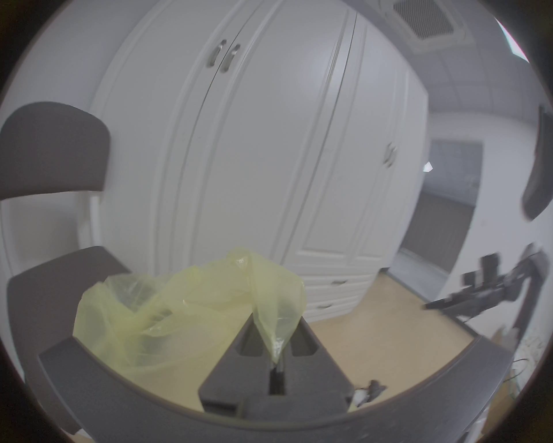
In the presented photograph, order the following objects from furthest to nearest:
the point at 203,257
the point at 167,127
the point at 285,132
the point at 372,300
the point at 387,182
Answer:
the point at 372,300 > the point at 387,182 > the point at 203,257 > the point at 285,132 > the point at 167,127

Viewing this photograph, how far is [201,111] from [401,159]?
958 millimetres

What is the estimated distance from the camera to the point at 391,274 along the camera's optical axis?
2.046 meters

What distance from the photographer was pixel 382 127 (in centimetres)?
52.7

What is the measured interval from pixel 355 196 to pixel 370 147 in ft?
0.752

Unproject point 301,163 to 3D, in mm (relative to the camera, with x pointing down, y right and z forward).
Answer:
(-191, 84, 468)

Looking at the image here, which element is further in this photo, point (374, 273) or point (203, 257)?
point (374, 273)

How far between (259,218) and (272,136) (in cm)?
25.8

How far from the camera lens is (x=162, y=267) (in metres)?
0.419

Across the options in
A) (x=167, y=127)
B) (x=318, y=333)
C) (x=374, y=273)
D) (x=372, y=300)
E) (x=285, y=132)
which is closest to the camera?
(x=167, y=127)

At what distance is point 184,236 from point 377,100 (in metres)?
0.951

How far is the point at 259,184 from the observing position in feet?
1.470

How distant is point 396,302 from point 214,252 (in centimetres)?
191.3

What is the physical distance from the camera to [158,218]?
0.373 m

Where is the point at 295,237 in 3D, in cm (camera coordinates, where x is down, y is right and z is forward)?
(5.9, 7.3, 55.6)

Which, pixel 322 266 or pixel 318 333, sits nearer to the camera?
pixel 322 266

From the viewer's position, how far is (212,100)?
0.320 meters

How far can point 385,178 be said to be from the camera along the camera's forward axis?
2.071ft

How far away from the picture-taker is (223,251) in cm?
47.8

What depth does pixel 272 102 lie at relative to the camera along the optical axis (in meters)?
0.372

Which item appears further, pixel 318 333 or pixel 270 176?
pixel 318 333

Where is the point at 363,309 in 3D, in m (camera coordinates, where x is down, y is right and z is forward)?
(0.760, 0.769, 1.075)

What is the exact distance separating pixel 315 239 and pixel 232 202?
1.178 feet
